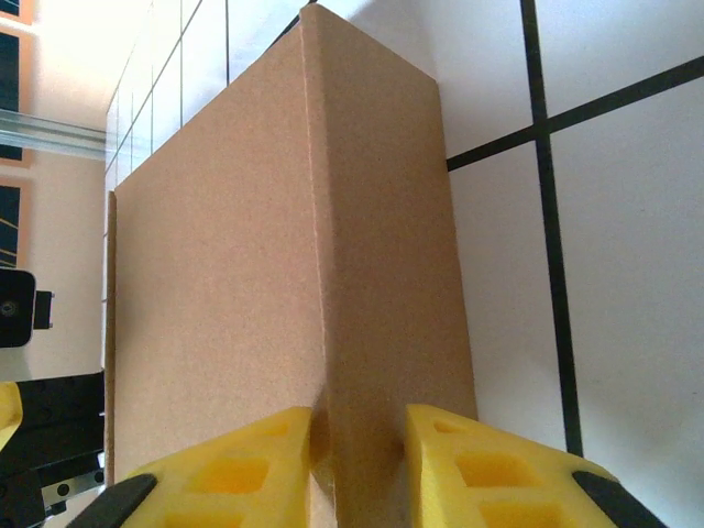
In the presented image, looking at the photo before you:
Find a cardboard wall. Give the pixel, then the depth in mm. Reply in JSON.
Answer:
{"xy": [385, 275], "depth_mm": 102}

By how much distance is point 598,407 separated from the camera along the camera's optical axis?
0.095 meters

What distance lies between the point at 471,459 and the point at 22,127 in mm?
861

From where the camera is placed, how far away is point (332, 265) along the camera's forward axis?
9.1 centimetres

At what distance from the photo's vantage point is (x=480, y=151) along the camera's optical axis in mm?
123

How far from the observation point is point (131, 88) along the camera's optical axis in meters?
0.535

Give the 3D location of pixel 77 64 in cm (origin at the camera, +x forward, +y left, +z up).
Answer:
(56.1, 35.8, 26.6)

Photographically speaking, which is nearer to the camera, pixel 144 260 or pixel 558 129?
pixel 558 129

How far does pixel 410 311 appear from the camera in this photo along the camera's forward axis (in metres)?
0.107

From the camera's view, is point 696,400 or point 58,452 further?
point 58,452

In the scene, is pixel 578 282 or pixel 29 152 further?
pixel 29 152

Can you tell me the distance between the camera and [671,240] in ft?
0.281

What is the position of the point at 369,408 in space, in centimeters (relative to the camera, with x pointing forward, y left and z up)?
(9.1, -0.4, -2.9)

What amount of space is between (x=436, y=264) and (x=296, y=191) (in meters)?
0.043

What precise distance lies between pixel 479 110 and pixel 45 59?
644 millimetres

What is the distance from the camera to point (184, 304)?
145 millimetres

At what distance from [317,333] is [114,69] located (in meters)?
0.636

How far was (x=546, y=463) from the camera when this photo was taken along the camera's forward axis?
0.065 metres
